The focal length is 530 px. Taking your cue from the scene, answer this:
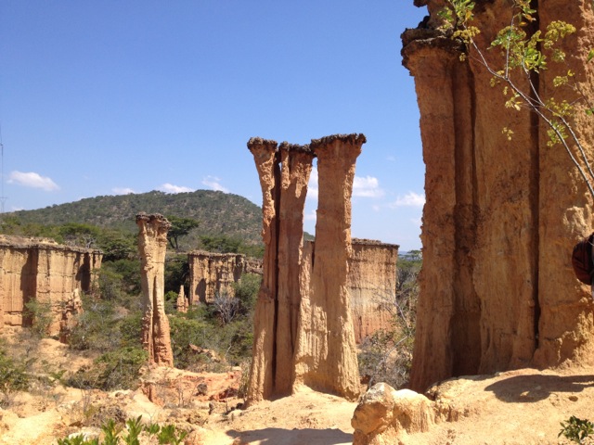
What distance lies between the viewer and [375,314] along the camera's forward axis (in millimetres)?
22062

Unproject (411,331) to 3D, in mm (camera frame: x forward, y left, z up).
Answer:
(12797, -2744, -2611)

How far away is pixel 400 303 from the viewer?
19.2 meters

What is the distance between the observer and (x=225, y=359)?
20.8 m

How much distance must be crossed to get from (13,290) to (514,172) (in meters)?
22.6

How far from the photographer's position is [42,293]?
2367 centimetres

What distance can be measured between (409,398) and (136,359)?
1216 centimetres

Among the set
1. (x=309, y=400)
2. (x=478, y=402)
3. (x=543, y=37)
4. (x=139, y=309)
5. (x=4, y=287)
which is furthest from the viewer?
(x=139, y=309)

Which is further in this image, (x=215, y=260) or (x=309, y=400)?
(x=215, y=260)

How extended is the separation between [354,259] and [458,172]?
14.2 m

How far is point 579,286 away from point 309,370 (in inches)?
225

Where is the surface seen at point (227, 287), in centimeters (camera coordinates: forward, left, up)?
(3319, 429, -406)

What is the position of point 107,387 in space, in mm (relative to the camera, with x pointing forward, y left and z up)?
(15219, 5404, -4690)

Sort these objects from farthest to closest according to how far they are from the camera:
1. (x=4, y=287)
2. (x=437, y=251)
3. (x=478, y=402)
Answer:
(x=4, y=287), (x=437, y=251), (x=478, y=402)

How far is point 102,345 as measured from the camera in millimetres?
20266

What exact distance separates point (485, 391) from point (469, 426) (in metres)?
0.50

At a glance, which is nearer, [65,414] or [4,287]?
[65,414]

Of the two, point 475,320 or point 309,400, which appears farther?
point 309,400

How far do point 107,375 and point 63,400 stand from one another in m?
2.52

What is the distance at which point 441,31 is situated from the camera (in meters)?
7.67

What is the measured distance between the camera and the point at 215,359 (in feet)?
65.5

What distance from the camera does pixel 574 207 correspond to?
224 inches

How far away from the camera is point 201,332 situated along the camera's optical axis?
22688 millimetres
